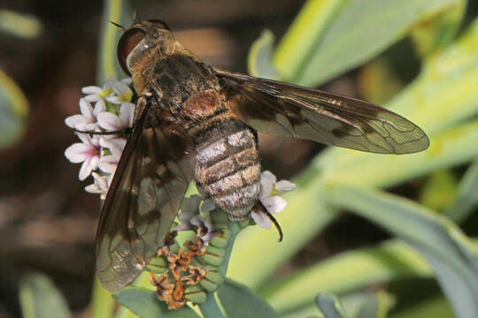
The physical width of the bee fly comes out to 2.2 centimetres.
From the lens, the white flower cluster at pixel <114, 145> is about 7.4 centimetres away.
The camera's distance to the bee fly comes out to 7.4 centimetres.
